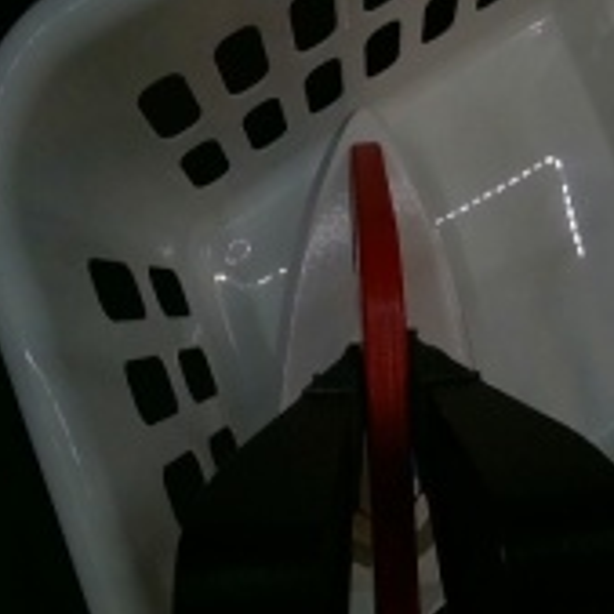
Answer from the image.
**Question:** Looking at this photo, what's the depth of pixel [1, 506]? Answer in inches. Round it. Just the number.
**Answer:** 11

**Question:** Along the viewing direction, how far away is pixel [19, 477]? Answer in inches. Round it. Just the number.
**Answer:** 11

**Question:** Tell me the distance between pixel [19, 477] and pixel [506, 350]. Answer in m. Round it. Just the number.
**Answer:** 0.22

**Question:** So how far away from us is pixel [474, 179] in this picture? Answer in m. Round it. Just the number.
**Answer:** 0.25

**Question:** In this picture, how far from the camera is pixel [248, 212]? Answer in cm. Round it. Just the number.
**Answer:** 25

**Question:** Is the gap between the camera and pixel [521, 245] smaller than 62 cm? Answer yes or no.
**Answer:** Yes

